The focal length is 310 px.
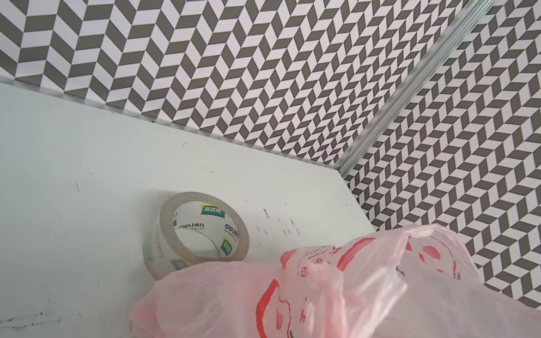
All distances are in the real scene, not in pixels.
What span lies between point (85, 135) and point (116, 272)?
18.4 centimetres

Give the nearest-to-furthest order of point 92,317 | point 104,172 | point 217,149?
point 92,317 < point 104,172 < point 217,149

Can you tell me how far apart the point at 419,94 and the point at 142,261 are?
2.163 ft

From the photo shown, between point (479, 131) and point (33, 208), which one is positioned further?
point (479, 131)

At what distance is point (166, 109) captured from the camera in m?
0.540

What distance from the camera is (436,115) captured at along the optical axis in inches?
26.23

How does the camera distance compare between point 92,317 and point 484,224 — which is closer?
point 92,317

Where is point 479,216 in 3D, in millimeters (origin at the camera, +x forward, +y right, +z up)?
(586, 430, -91)

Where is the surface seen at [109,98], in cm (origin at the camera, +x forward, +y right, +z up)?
(49.8, -23.4, 9.6)

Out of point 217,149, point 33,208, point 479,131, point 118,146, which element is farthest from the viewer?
point 479,131

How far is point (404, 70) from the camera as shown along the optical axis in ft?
2.229

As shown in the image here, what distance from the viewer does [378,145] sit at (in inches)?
30.40

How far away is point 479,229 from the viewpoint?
58.3 centimetres

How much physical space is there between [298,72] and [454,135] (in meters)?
0.361

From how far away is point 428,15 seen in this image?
1.959 feet

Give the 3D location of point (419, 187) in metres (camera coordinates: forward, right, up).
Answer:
(0.684, 0.350, -0.040)

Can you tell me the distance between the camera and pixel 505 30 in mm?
575

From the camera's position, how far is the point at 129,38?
1.485 feet

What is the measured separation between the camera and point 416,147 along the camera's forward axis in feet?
2.285

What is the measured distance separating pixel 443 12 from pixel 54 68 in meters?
0.676

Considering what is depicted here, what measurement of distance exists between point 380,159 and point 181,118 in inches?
19.06

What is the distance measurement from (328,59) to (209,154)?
281 mm

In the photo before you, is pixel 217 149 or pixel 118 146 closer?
pixel 118 146
